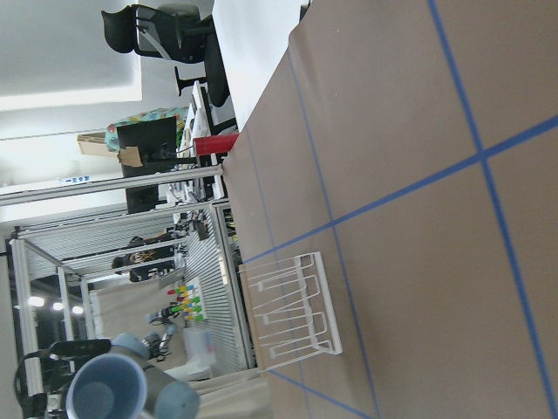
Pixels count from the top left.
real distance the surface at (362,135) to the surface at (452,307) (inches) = 12
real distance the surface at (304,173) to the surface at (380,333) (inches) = 15
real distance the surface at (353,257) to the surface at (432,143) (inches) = 12
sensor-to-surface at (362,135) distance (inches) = 27
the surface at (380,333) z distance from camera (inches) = 29
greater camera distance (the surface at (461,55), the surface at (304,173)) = surface at (304,173)
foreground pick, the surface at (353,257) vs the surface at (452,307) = surface at (452,307)
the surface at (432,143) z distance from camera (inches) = 21
